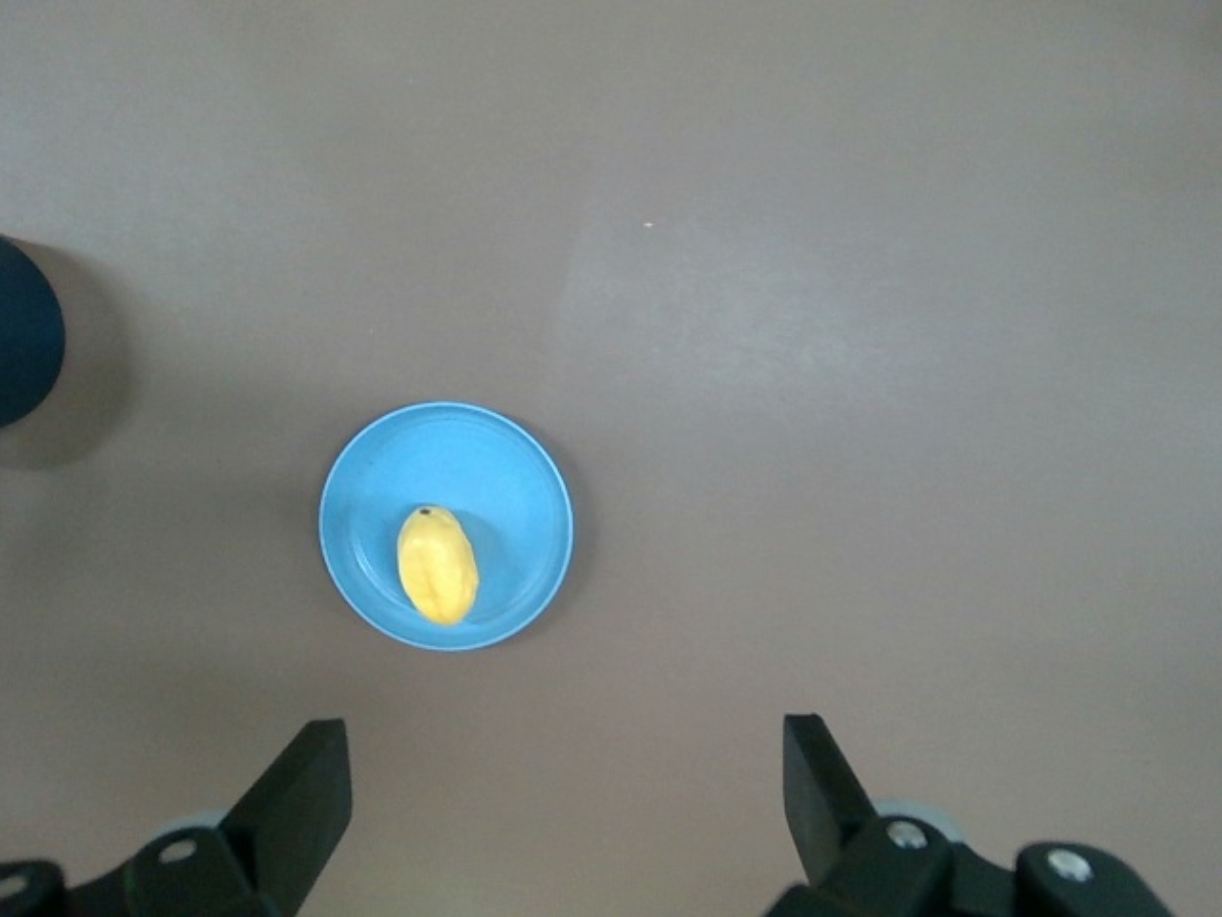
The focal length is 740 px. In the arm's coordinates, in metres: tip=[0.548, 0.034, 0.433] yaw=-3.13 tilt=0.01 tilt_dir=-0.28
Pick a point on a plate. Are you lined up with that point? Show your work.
Plate: at (455, 457)
Spot straight below the gripper: (599, 474)
Gap right in the picture: about -0.114 m
Gap up in the picture: about 0.015 m
Picture right, in the arm's axes = (cos(yaw), sin(yaw)) = (cos(-3.13), sin(-3.13)) = (-1.000, -0.012)
Picture up, in the arm's axes = (-sin(yaw), cos(yaw)) = (0.012, -1.000)
Move = gap right * picture right + gap up * picture up = -0.114 * (-1.000, -0.012) + 0.015 * (0.012, -1.000) = (0.114, -0.014) m
Goal = tip + move = (0.548, 0.034) + (0.114, -0.014) = (0.662, 0.020) m
Length of the move = sqrt(0.114^2 + (-0.014)^2) = 0.115 m
Lined up (within 0.02 m)? 0.115 >= 0.02, so no
